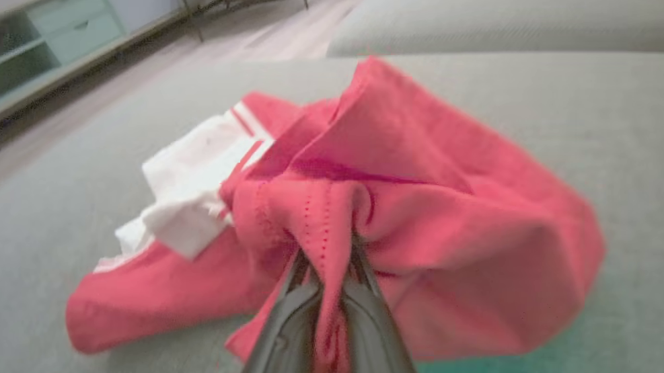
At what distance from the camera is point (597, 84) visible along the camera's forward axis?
256mm

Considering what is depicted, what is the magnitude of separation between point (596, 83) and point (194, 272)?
1.035 ft

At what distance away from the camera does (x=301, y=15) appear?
2.17 meters

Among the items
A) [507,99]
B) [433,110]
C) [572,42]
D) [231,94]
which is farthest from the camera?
[572,42]

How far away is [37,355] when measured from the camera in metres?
0.20

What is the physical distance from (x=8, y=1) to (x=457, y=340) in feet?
8.74

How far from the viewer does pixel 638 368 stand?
116mm

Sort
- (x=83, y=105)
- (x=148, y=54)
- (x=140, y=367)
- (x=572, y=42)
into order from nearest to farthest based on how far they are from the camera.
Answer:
(x=140, y=367) < (x=572, y=42) < (x=83, y=105) < (x=148, y=54)

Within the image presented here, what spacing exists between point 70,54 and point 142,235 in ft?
7.11

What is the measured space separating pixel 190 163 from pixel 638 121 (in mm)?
282

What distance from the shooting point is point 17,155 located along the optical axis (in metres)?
1.46

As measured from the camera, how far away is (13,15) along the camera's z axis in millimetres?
1631

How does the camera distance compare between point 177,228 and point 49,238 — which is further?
point 49,238

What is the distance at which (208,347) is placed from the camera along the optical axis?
0.17m

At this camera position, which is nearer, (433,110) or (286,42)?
(433,110)

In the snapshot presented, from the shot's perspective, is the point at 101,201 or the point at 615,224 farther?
the point at 101,201

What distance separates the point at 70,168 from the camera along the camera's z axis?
0.36 m

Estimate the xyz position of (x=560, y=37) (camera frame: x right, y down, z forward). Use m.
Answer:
(0.317, -0.206, 0.473)

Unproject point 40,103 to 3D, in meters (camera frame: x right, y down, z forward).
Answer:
(-1.807, -0.517, 2.023)

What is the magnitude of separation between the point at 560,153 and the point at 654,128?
63 mm

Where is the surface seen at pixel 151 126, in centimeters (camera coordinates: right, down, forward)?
(-20.7, -6.8, 38.2)

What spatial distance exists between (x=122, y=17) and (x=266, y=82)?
2180mm

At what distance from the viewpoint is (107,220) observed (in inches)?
10.45
